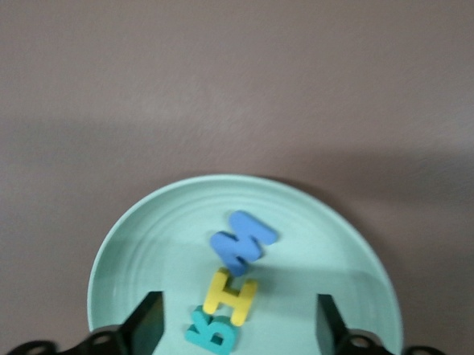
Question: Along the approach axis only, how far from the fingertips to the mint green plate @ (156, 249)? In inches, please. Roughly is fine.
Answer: 2

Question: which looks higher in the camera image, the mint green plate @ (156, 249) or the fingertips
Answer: the mint green plate @ (156, 249)

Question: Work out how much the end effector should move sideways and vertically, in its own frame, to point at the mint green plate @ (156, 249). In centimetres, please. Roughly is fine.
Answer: left by 6, then up by 2

